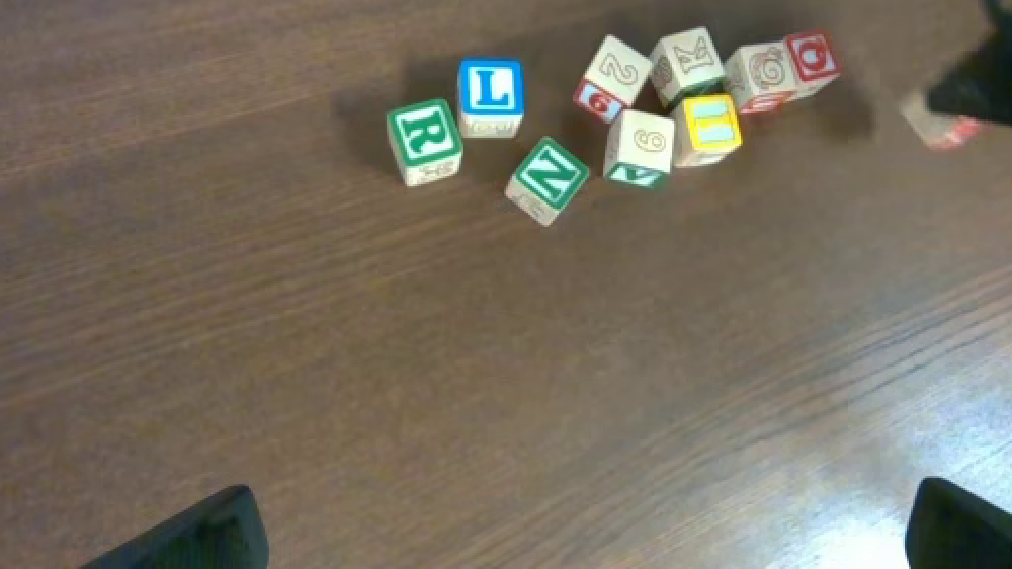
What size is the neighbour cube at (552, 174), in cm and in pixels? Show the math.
True size ≈ 3.9 cm
Endpoints: (523, 210), (570, 152)
Size in pixels = √((570 − 523)² + (210 − 152)²) = 75 px
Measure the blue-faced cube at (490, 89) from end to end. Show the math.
True size ≈ 3.9 cm
Endpoints: (490, 59), (490, 136)
Size in pixels = 136 − 59 = 77 px
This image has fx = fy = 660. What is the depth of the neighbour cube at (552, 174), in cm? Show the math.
Depth = focal length × true size / size in pixels = 660 × 3.9 / 75 = 34.3 cm
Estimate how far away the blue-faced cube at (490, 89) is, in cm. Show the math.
Depth = focal length × true size / size in pixels = 660 × 3.9 / 77 = 33.4 cm
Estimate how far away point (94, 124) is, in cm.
31.2
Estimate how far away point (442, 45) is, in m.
0.363
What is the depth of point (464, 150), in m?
0.356
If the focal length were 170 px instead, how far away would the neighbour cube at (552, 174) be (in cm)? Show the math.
Depth = focal length × true size / size in pixels = 170 × 3.9 / 75 = 8.8 cm
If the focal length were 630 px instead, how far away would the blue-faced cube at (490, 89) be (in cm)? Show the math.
Depth = focal length × true size / size in pixels = 630 × 3.9 / 77 = 31.9 cm
